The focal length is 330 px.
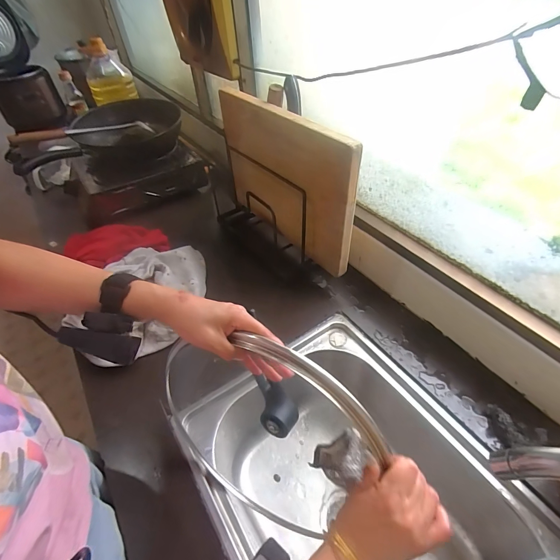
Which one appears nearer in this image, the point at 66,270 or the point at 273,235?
the point at 66,270

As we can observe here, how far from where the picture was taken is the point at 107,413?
550 mm

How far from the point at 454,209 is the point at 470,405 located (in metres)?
0.454

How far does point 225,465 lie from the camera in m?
0.569

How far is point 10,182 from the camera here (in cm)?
185.2

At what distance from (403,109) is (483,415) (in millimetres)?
536

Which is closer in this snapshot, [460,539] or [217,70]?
[460,539]

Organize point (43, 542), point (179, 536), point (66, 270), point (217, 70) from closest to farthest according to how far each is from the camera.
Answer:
point (43, 542), point (66, 270), point (179, 536), point (217, 70)

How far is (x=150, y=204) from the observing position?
3.149 ft

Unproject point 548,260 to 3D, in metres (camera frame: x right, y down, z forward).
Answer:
(0.518, -0.038, 0.627)

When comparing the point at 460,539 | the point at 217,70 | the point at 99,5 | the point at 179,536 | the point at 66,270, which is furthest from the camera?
the point at 99,5

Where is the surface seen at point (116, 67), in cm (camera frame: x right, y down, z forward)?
(-58.7, -76.1, 116.7)

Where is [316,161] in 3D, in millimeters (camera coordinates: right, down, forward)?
(63, -203, 556)

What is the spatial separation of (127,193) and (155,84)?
777mm

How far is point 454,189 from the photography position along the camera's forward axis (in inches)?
28.74

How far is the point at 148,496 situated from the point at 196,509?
0.248 feet

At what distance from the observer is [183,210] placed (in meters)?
1.014

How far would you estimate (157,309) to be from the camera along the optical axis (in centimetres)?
32.9

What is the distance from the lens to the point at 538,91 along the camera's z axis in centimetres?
33.5

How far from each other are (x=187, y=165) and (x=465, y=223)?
0.759 meters

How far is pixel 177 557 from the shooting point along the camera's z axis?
1.346 feet

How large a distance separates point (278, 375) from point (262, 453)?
0.404 metres

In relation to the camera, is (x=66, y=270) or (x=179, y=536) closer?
(x=66, y=270)
